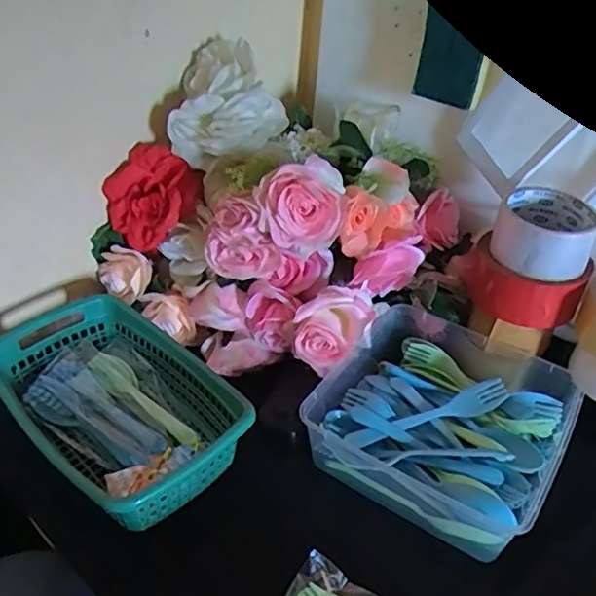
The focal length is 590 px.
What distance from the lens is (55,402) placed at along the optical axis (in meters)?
0.557

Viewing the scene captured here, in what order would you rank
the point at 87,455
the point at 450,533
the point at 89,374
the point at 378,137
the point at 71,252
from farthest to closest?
1. the point at 71,252
2. the point at 378,137
3. the point at 89,374
4. the point at 87,455
5. the point at 450,533

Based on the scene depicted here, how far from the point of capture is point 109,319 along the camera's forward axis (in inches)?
24.46

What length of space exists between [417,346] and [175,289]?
0.268 metres

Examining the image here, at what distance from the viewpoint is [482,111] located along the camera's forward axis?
2.036 feet

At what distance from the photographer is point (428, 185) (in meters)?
0.617

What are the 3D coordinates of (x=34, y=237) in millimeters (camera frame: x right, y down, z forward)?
(-303, -70, 674)

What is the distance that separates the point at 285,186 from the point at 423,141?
0.786ft

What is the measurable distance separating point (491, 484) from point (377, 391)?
0.426ft

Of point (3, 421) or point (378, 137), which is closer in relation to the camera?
point (3, 421)

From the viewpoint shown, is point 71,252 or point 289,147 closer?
point 289,147

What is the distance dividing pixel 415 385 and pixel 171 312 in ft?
0.884

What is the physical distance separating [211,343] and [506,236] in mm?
314

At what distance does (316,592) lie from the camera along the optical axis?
42.3cm

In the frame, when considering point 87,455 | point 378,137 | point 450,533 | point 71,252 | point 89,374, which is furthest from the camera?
point 71,252

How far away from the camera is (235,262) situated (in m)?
0.571

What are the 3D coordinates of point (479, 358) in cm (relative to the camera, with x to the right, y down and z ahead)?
(18.7, 6.3, 60.4)

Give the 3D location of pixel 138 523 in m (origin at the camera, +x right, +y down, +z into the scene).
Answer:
(-0.124, 0.175, 0.455)

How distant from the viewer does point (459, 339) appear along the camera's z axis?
61.5cm

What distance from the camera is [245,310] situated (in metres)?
0.599

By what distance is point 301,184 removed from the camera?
1.723ft

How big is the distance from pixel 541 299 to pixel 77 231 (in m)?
0.553

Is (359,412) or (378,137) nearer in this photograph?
(359,412)
